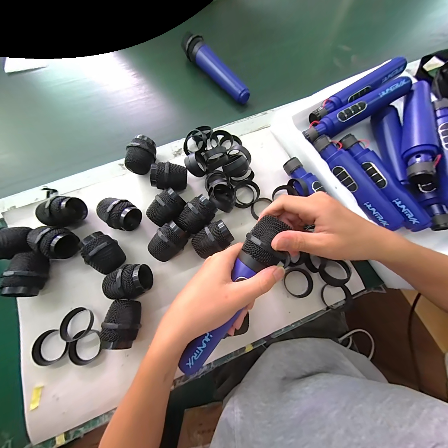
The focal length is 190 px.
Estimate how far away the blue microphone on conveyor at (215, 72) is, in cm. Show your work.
Endpoints: (184, 35), (245, 104)
Actual span ≈ 20.3 cm
Span in pixels = sqrt((245 - 184)^2 + (104 - 35)^2) = 92 px
Distance = focal length * actual span / span in pixels = 190 * 20.3 / 92 = 41.9 cm
